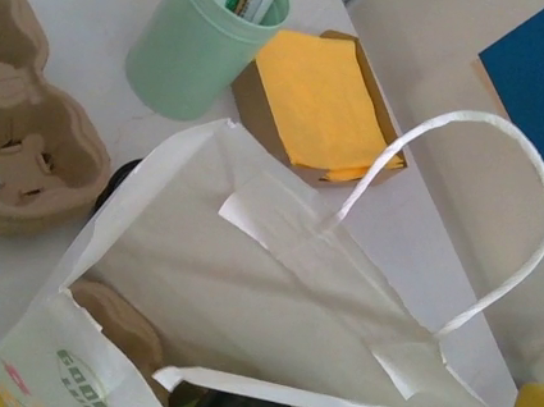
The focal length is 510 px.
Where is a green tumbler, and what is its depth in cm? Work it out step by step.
Location: (193, 49)
Edge pixels: (155, 11), (246, 66)
Span in the image = sqrt((246 - 155)^2 + (66 - 11)^2) = 106 px
Physical span: about 9.9 cm
Distance = focal length * physical span / span in the image = 510 * 9.9 / 106 = 47.6 cm
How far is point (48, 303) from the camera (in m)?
0.162
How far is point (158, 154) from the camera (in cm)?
19.7
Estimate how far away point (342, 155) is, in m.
0.625
